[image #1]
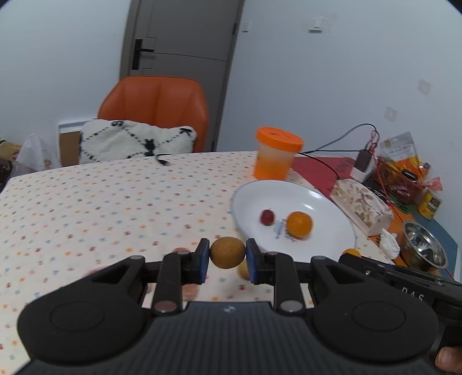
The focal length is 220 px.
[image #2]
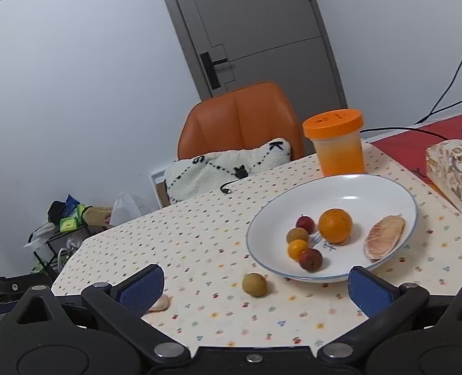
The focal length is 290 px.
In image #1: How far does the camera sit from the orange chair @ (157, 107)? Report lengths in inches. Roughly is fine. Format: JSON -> {"value_in": 32}
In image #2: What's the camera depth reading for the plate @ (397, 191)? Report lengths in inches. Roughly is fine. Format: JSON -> {"value_in": 12}
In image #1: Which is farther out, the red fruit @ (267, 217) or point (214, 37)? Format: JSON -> {"value": "point (214, 37)"}
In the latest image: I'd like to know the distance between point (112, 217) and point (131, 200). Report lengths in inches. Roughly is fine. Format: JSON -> {"value_in": 6}
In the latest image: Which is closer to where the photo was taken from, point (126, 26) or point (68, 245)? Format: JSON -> {"value": "point (126, 26)"}
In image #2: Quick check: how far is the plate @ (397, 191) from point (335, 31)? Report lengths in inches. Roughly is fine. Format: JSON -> {"value_in": 58}
